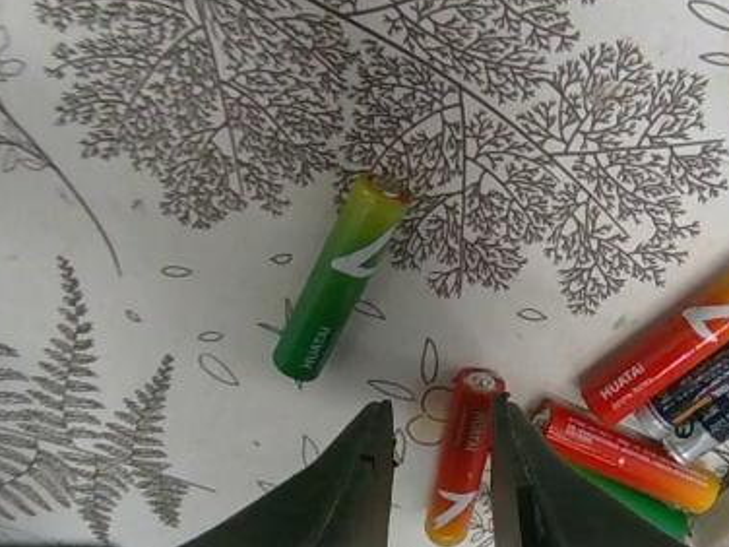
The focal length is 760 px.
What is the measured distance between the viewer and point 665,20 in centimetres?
12.4

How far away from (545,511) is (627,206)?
7.0 cm

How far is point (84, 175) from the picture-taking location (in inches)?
5.81

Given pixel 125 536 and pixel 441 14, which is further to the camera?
pixel 125 536

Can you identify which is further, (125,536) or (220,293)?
(125,536)

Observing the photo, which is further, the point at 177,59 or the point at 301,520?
the point at 177,59

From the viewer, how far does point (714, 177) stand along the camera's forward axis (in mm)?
134

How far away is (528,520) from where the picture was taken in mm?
87

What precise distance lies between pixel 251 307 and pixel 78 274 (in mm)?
34

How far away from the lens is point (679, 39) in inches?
4.90

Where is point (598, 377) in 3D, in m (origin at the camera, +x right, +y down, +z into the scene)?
(0.048, 0.021, 0.151)

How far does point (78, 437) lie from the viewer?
6.94 inches

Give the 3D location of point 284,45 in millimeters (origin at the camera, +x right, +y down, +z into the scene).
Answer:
(-13, -38, 133)

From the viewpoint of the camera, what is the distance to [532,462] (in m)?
0.106

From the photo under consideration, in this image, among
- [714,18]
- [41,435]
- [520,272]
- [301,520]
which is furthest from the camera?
[41,435]

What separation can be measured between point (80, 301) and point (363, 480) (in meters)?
0.083

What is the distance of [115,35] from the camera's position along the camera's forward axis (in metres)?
0.136

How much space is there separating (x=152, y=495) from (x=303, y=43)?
0.111 m

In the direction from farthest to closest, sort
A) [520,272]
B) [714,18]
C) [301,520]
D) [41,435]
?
1. [41,435]
2. [520,272]
3. [714,18]
4. [301,520]

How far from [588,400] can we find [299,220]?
0.221 ft

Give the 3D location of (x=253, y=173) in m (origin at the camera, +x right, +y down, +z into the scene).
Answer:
(-0.020, -0.018, 0.144)

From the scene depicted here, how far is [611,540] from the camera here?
0.078 m
